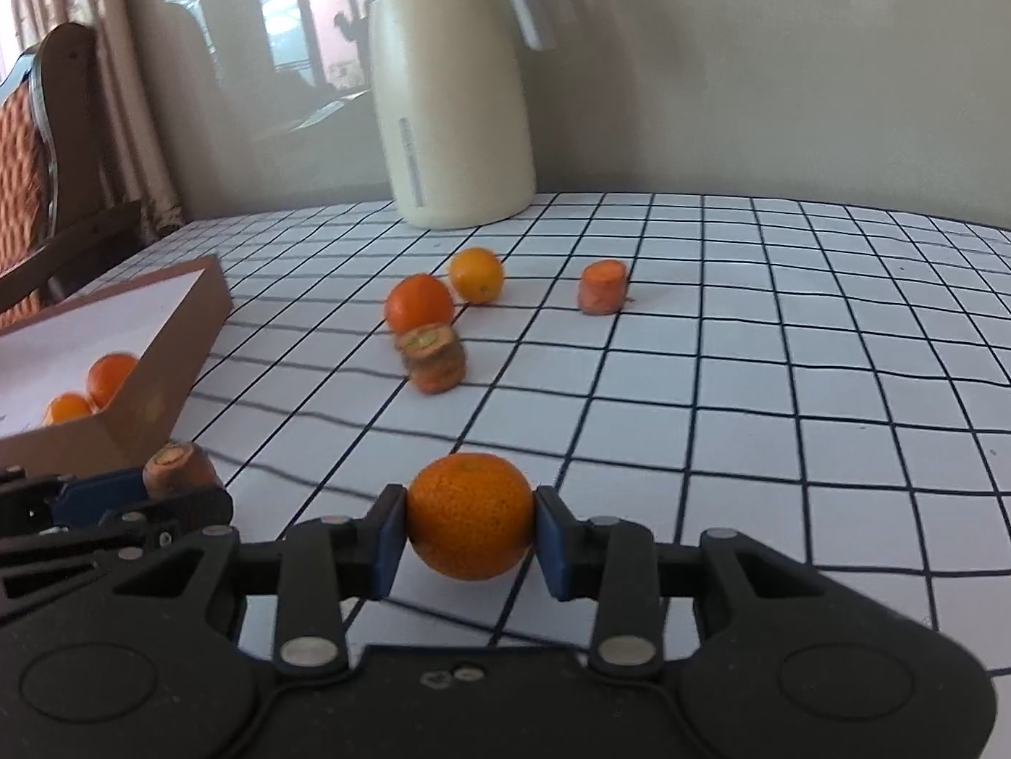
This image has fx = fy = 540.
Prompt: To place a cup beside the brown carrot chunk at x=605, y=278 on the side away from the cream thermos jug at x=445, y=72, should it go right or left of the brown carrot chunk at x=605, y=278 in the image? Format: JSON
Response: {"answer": "right"}

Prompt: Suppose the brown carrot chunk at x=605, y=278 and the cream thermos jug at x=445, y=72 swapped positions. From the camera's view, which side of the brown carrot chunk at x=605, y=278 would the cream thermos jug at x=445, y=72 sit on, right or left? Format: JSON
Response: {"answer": "right"}

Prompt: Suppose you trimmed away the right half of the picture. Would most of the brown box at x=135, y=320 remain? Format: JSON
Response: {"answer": "yes"}

